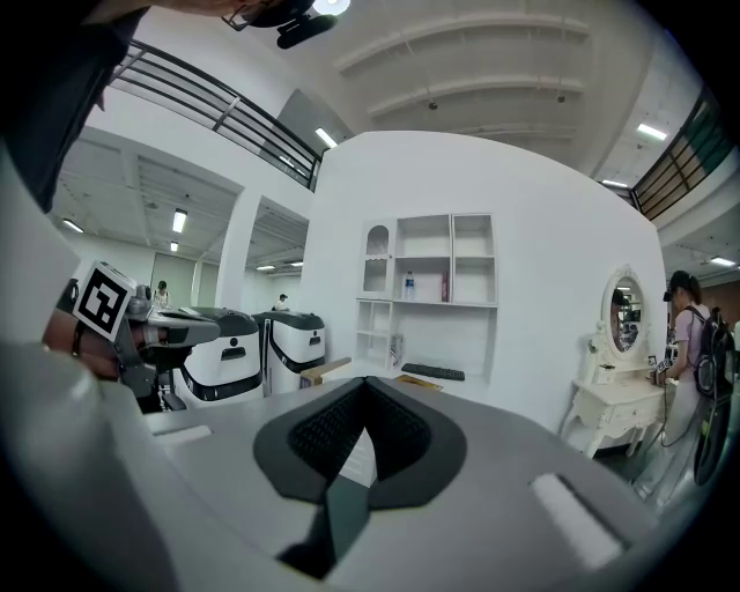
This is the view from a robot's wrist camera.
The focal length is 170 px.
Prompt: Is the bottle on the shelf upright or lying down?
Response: Upright

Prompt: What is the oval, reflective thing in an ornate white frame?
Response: A mirror

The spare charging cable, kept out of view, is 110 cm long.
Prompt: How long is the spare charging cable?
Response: 110 cm

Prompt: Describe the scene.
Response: A fisheye view from a gripper shows a bright white indoor space with a shelving unit against a partition wall. Large white and black machines stand on the left, and a person with a backpack is by a white vanity table on the right. Railings of an upper level run along both sides under a curved ceiling.

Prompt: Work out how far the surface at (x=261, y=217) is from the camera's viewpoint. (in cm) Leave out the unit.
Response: 239

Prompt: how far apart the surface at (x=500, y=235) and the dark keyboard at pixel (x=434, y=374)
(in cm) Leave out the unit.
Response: 115

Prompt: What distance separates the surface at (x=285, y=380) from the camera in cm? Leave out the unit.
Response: 130

